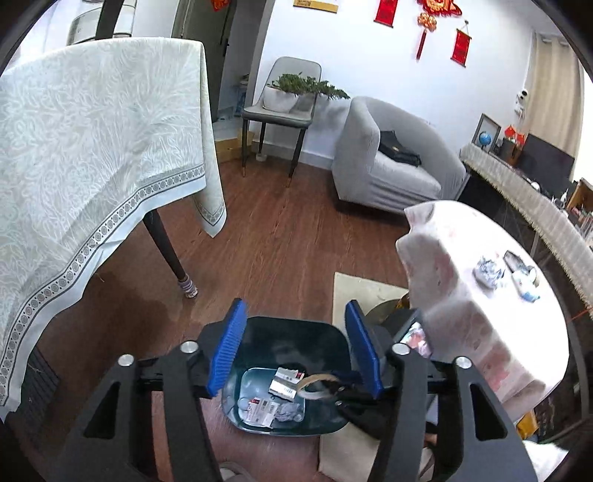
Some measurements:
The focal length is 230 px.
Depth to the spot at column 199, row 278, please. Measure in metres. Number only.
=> 0.777
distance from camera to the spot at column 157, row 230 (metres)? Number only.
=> 0.480
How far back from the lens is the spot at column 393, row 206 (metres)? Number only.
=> 1.182
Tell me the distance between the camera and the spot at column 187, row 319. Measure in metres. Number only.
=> 0.646
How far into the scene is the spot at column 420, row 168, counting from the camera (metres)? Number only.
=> 1.234
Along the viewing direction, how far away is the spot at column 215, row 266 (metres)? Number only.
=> 0.832
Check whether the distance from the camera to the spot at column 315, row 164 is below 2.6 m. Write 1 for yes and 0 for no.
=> 1
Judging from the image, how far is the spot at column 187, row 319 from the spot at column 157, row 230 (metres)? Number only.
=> 0.321
